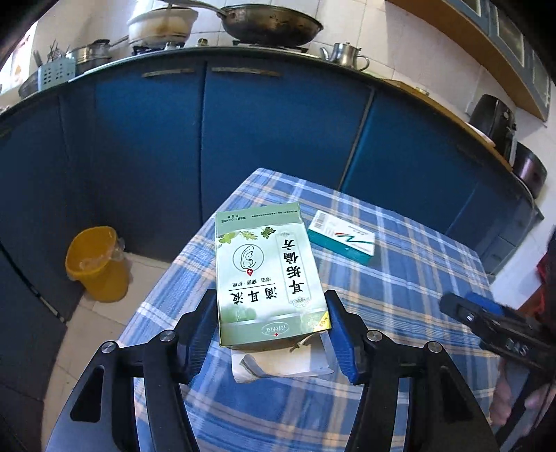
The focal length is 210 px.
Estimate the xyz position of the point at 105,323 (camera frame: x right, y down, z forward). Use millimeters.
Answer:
(-661, 338, 603)

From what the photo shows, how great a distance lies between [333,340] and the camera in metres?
0.093

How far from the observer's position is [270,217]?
0.136 meters

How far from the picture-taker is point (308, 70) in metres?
0.354

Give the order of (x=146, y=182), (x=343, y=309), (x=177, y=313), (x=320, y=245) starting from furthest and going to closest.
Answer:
1. (x=146, y=182)
2. (x=320, y=245)
3. (x=177, y=313)
4. (x=343, y=309)

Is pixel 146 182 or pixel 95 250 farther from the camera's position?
pixel 95 250

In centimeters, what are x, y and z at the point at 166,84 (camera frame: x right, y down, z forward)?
(-26.0, -37.2, 37.3)

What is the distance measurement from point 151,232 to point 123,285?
0.251 meters

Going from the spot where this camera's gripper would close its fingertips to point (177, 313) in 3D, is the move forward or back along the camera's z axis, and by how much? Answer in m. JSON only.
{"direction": "forward", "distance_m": 0.044}

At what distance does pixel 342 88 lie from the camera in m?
0.374

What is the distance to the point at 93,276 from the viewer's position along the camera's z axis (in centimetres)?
50.4

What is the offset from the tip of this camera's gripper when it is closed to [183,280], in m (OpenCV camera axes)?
(-0.090, 0.008, 0.069)

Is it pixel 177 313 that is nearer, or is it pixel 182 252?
pixel 177 313

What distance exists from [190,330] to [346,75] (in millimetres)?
515

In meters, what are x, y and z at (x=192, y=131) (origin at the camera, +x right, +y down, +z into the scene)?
(-0.203, -0.265, 0.463)

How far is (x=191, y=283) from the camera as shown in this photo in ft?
0.655

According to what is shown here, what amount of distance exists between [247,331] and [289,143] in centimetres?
46.9

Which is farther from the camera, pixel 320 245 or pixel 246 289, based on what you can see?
pixel 320 245

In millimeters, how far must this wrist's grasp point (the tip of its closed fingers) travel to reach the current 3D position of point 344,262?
155

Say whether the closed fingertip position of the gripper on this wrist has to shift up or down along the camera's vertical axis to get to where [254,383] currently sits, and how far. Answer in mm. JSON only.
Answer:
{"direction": "down", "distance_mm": 82}

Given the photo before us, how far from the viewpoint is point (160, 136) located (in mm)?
469

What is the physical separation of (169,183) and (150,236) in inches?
10.76

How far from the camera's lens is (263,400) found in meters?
0.133

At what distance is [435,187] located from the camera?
496 mm

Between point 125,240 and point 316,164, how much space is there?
0.800 meters

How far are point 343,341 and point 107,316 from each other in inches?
36.27

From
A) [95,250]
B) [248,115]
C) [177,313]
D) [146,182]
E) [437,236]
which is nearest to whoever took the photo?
[177,313]
